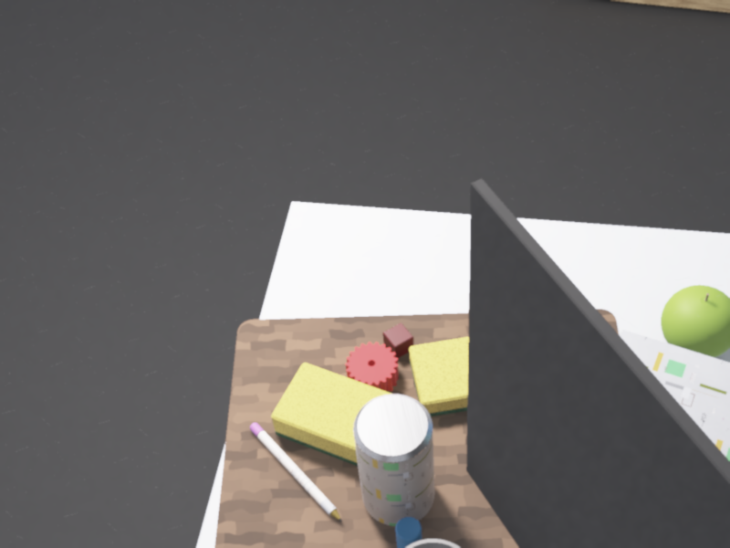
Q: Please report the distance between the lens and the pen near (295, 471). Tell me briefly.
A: In this image, the depth of the pen near (295, 471) is roughly 1002 millimeters.
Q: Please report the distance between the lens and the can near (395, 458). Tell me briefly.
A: In this image, the depth of the can near (395, 458) is roughly 877 millimeters.
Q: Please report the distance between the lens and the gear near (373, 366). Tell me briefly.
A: In this image, the depth of the gear near (373, 366) is roughly 1053 millimeters.
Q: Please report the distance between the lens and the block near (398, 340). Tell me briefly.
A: In this image, the depth of the block near (398, 340) is roughly 1073 millimeters.
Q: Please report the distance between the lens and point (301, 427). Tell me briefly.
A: In this image, the depth of point (301, 427) is roughly 1004 millimeters.
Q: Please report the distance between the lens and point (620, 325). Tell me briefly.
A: In this image, the depth of point (620, 325) is roughly 1096 millimeters.
